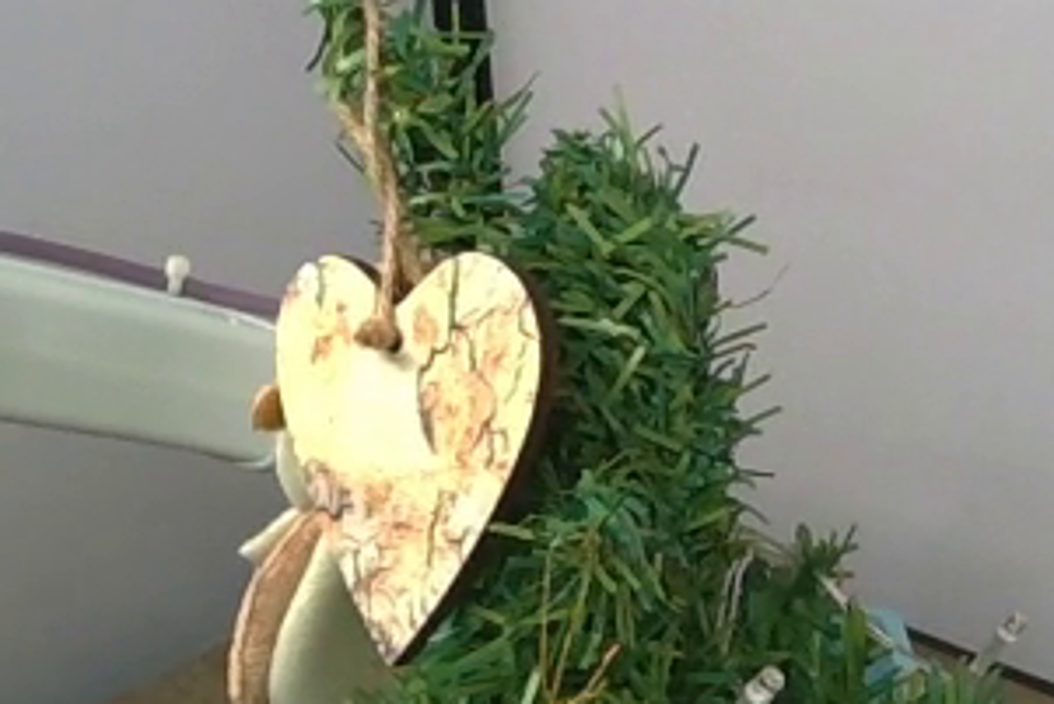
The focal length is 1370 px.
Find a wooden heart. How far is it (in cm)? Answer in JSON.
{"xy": [414, 439], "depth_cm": 25.4}
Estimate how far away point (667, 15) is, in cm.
90.3
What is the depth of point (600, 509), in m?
0.23
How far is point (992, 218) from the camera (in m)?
0.79
